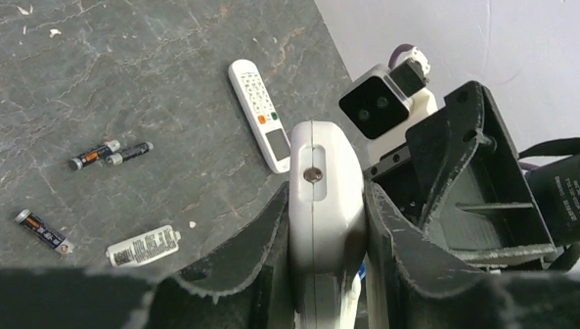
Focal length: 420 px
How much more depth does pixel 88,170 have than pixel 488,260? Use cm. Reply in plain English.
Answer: I'd say 18.0 centimetres.
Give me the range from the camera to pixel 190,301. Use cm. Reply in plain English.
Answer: It's about 4.3 centimetres away.
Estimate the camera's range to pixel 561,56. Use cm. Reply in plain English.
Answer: It's 64.1 centimetres away.
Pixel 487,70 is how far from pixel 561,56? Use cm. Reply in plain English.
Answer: approx 12.0 centimetres
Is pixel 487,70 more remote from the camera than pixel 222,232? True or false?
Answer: True
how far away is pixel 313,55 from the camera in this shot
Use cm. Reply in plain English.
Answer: It's about 69.5 centimetres away.
